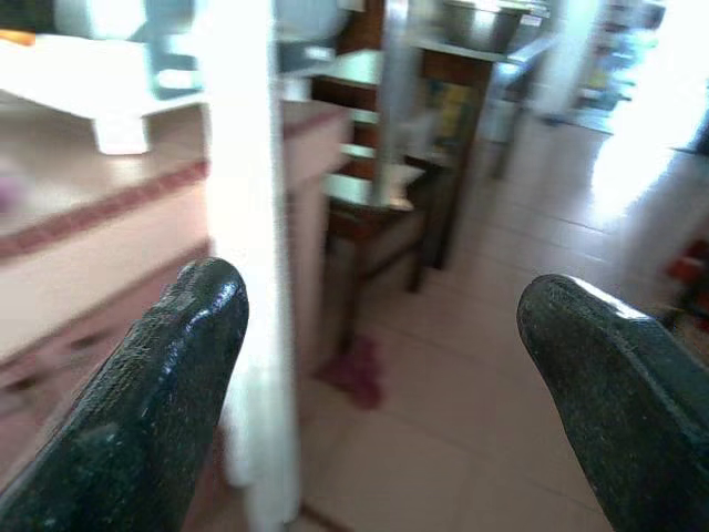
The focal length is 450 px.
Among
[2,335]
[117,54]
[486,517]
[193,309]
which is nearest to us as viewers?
[193,309]

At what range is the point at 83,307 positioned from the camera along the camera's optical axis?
0.364 metres

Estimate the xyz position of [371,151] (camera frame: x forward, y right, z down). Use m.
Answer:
(0.877, 0.029, -0.228)

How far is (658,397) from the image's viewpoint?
2.42 inches

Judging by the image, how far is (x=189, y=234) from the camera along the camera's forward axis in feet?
1.451

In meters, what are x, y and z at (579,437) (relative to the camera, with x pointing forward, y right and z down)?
(0.081, 0.040, 0.031)

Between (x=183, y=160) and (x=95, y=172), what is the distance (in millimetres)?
77

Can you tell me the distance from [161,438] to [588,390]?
0.069m

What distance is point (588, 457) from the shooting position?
7.8 cm

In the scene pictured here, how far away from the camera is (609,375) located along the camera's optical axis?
7.2 cm

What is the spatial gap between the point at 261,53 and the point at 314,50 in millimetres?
181

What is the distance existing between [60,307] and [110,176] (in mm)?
123

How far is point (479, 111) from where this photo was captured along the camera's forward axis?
50.70 inches

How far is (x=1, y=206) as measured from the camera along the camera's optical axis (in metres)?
0.328

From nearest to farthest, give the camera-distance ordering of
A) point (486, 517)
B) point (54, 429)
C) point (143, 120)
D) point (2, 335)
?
point (54, 429), point (2, 335), point (143, 120), point (486, 517)

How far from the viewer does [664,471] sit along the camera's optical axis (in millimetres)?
61

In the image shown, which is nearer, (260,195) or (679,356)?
(679,356)

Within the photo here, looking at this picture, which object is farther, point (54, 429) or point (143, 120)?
point (143, 120)

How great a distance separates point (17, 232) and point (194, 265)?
302 mm

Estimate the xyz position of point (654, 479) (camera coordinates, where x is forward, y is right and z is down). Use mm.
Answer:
(63, 42, 30)

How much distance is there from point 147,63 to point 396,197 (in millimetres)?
694

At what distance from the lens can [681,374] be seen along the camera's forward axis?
0.063 meters

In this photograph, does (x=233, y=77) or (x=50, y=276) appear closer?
(x=50, y=276)
